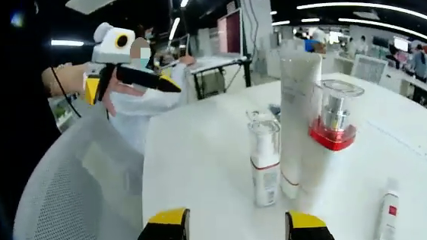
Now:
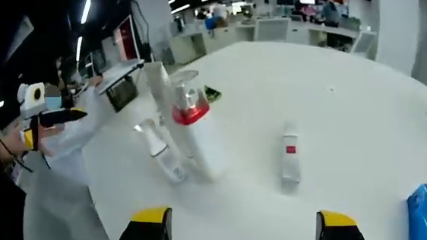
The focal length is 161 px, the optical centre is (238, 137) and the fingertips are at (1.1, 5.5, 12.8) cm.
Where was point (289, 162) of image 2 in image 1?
[388, 225]
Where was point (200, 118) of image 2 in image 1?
[345, 147]
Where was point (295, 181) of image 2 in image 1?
out of view
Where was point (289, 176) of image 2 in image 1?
out of view
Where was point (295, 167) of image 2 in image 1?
[392, 231]
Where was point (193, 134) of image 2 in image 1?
[331, 162]
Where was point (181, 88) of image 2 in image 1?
[338, 101]
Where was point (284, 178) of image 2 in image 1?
out of view
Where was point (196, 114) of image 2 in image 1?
[343, 141]
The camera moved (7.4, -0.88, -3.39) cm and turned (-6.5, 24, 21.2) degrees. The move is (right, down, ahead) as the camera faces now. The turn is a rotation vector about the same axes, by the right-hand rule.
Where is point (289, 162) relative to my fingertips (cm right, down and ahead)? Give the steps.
In image 1: (388, 225)
Lens distortion: too large to triangulate
Depth ≈ 21.8 cm
Right of the camera ≈ 7.3 cm
Down from the camera ≈ 3.6 cm
From the fingertips = (right, down, depth) - fingertips = (7.3, 3.6, 21.8) - (1.1, 5.5, 12.8) = (6.2, -1.9, 9.0) cm
Is that point where the fingertips would close? no
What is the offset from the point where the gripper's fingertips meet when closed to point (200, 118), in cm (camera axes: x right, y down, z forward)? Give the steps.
In image 1: (345, 147)
Lens distortion: too large to triangulate
Depth ≈ 17.1 cm
Right of the camera = (x - centre x) · depth / focal length = (200 - 238) · 17.1 / 161 = -4.0 cm
Down from the camera = (y - centre y) · depth / focal length = (118 - 137) · 17.1 / 161 = -2.0 cm
From the fingertips = (right, down, depth) - fingertips = (-4.0, -2.0, 17.1) - (1.1, 5.5, 12.8) = (-5.1, -7.5, 4.3) cm
Is that point where the fingertips would close? no
